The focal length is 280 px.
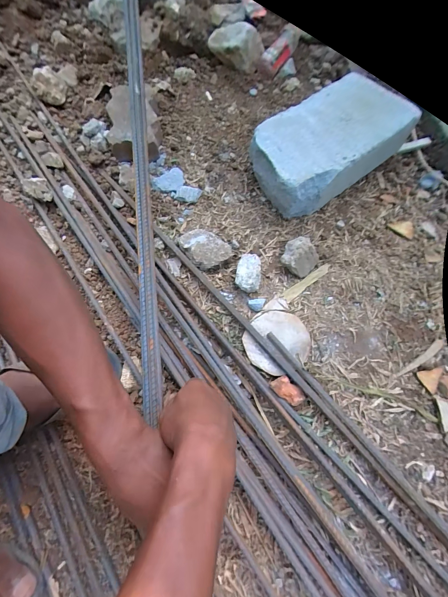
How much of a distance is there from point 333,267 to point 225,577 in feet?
1.661

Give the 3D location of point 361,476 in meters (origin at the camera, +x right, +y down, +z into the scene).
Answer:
(0.201, 0.260, 0.410)

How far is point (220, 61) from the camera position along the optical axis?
778 mm

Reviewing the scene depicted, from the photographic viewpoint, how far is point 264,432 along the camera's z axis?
0.404m

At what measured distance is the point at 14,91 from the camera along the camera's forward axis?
71.1 centimetres

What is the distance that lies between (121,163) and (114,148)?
46 mm

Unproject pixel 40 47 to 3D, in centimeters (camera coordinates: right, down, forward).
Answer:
(-53.0, -72.2, 80.8)

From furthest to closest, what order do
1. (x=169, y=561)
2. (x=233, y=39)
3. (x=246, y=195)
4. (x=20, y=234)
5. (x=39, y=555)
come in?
1. (x=233, y=39)
2. (x=246, y=195)
3. (x=39, y=555)
4. (x=20, y=234)
5. (x=169, y=561)

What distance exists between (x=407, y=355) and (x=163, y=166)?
64.9cm

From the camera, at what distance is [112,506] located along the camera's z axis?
373 millimetres

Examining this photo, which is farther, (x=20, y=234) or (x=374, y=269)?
(x=374, y=269)

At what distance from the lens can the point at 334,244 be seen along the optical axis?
22.89 inches

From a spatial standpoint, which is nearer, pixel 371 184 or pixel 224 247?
pixel 224 247

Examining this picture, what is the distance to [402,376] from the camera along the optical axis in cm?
47.4

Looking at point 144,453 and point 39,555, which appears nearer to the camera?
point 144,453

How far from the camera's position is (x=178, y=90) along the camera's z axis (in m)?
0.771

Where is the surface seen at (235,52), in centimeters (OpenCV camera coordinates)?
(3.1, -64.1, 72.9)

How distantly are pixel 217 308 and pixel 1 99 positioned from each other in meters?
0.778

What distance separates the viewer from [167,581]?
157 millimetres

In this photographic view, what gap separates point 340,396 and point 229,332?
209 mm

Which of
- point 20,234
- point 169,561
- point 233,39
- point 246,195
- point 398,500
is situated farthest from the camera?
point 233,39

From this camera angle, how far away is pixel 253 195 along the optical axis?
0.643 meters

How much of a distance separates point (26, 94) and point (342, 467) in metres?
1.067
